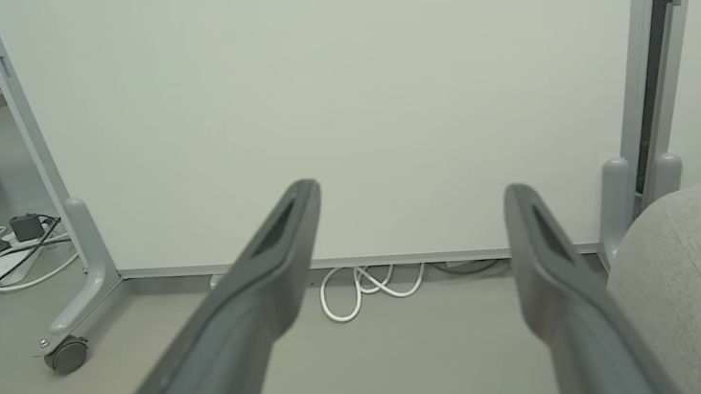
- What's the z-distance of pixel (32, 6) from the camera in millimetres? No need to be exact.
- approximately 753 millimeters
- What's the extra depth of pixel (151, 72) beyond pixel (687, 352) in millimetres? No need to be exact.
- approximately 467 millimeters
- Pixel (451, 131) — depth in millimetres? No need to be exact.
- approximately 720 millimeters
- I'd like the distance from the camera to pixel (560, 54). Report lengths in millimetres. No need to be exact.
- approximately 630 millimeters
